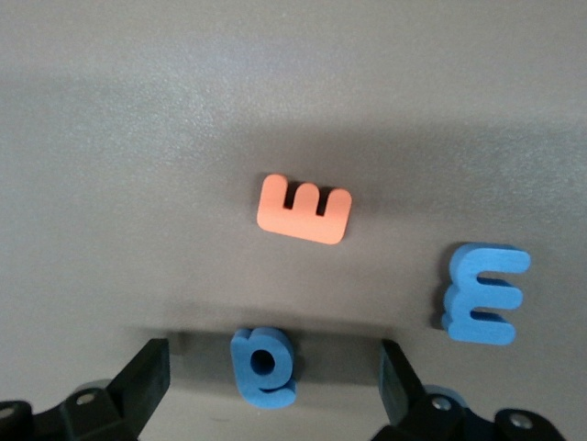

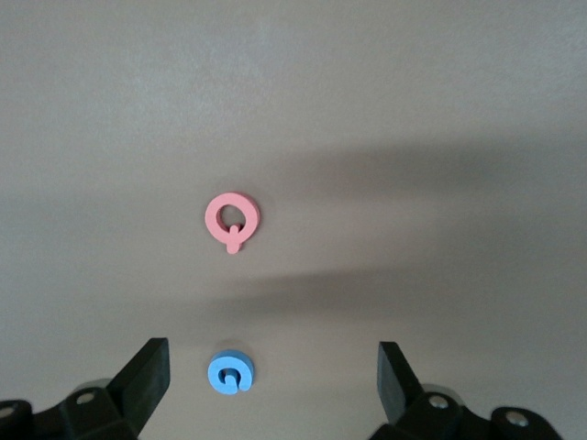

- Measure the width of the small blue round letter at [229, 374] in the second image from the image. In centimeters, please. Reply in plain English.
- Around 3.3cm across.
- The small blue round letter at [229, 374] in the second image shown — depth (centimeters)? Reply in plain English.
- The small blue round letter at [229, 374] in the second image shown sits about 25.2cm away.
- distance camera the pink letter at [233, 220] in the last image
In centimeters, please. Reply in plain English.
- Its depth is about 22.7cm.
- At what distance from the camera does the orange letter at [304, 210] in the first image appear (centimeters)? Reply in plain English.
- 12.7cm, roughly.
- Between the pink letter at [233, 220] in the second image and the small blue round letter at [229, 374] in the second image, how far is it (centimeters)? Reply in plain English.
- It comes to 11.2cm.
